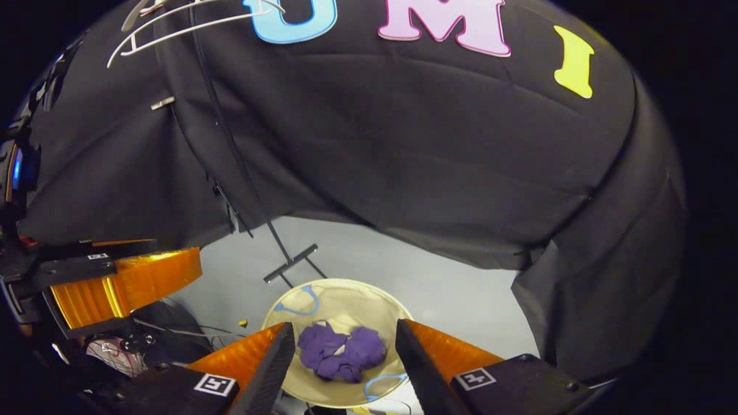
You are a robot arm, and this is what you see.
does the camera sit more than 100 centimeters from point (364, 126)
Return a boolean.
false
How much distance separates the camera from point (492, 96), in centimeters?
It's about 47.8 centimeters away.
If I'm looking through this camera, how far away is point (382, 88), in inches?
The depth is 21.5 inches.
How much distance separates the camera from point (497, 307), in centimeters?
It's about 78.8 centimeters away.
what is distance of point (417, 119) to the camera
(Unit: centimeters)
The camera is 59.2 centimeters from point (417, 119).
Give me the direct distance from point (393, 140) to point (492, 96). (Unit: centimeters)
Just about 32.6 centimeters.
